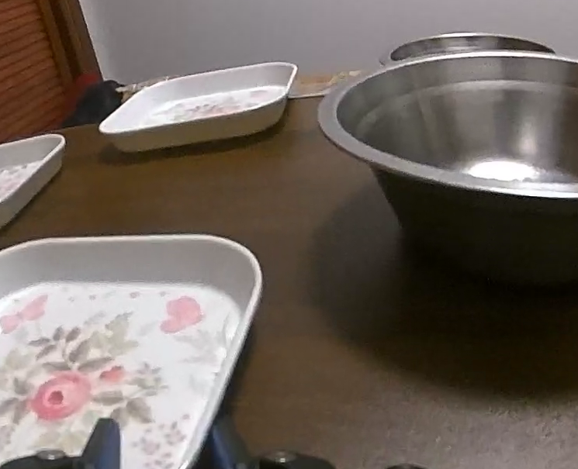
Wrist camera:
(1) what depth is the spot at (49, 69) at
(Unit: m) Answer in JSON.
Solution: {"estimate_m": 1.325}
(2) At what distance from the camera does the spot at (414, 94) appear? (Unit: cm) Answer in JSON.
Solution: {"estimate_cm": 29.6}
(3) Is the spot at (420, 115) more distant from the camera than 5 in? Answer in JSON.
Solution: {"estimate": true}
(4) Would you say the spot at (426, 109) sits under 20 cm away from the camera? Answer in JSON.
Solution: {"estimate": false}
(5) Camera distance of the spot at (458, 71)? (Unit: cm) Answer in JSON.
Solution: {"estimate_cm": 30.8}
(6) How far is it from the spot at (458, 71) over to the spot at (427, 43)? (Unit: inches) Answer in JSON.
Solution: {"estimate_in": 5.1}
